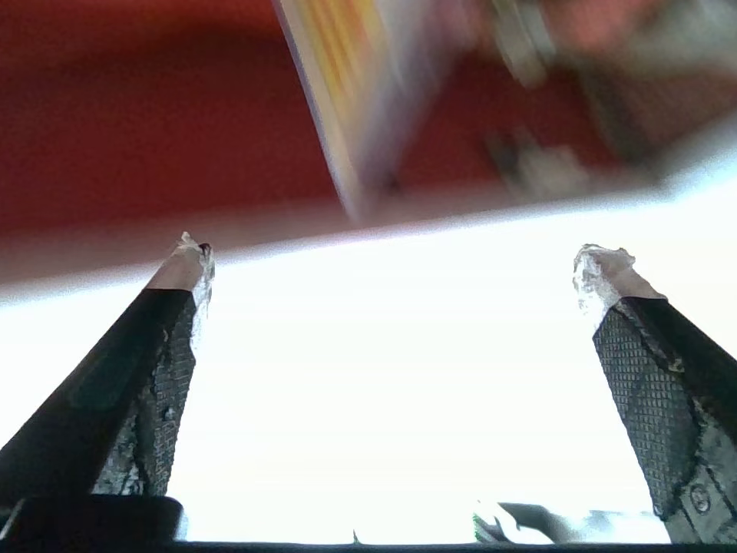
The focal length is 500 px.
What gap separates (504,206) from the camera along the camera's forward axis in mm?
283

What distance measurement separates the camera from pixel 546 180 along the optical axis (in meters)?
0.300

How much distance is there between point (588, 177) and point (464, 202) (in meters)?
0.091

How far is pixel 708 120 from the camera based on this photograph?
0.294 m

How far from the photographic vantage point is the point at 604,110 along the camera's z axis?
0.343 m

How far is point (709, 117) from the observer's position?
29.3cm

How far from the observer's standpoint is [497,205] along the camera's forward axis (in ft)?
0.927

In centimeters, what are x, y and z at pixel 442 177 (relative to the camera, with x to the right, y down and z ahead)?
(4.2, -5.7, 28.7)

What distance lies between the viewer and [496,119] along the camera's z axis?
0.321m

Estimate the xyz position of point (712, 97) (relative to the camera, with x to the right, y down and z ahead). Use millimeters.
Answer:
(200, -104, 291)

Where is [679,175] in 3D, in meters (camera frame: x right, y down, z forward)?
(0.193, -0.063, 0.310)

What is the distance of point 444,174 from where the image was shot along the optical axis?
0.288 meters

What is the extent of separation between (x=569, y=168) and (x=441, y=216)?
0.100 metres

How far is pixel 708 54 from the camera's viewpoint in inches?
11.01

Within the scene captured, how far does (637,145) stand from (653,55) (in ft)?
0.215
